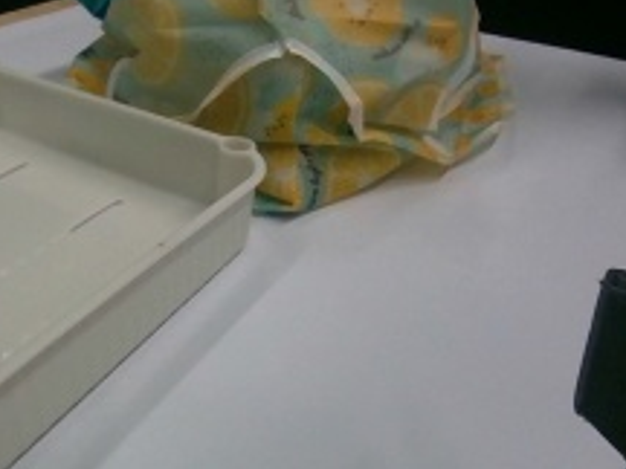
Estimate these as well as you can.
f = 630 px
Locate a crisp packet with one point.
I can't spot any crisp packet.
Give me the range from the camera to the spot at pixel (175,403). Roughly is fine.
206 millimetres from the camera.
